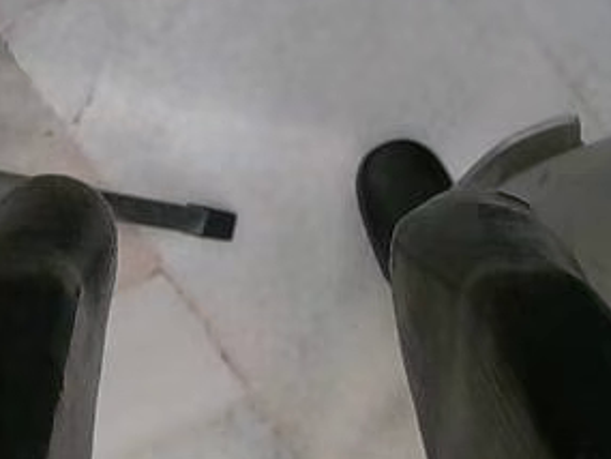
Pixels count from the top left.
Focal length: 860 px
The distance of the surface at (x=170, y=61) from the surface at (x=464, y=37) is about 8.2 inches.
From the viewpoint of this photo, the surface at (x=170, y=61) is 24.1 inches away.
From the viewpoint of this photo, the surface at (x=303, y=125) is 24.3 inches away.
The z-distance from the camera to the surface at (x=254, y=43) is 24.2 inches.
